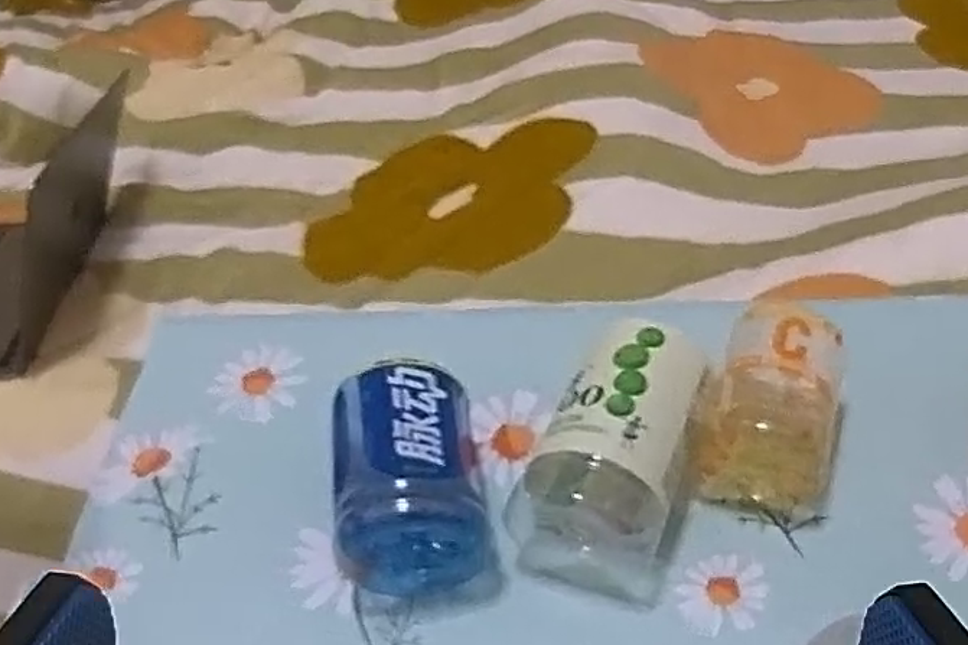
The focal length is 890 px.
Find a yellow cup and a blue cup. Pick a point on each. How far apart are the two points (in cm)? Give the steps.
Yellow cup: at (773, 419), depth ≈ 36.3 cm
Blue cup: at (408, 481), depth ≈ 34.8 cm
Difference across the image ≈ 15.4 cm
Depth difference = 36.3 - 34.8 = 1.5 cm
Straight-line distance = √(difference across the image² + depth difference²) = √(15.4² + 1.5²) = 15.5 cm
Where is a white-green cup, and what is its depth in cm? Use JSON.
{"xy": [610, 452], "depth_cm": 34.9}
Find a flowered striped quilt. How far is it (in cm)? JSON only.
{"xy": [499, 142], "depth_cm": 93.8}
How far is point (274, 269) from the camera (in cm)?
84.6
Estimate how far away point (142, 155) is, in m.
1.007
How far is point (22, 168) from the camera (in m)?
1.028
